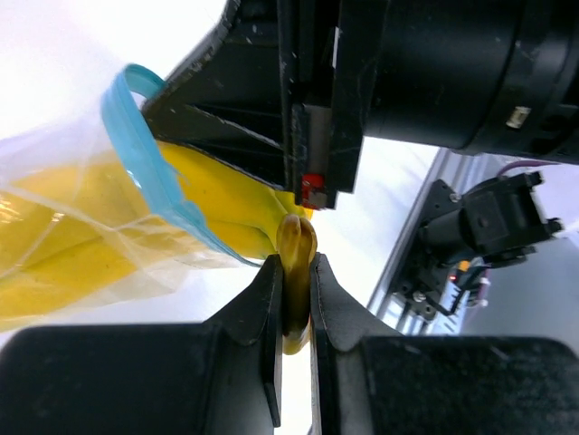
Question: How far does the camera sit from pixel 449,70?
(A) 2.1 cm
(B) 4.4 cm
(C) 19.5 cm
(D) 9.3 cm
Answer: (D)

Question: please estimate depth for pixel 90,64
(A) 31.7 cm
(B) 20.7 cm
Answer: (A)

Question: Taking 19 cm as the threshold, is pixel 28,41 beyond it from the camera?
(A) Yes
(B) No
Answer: (A)

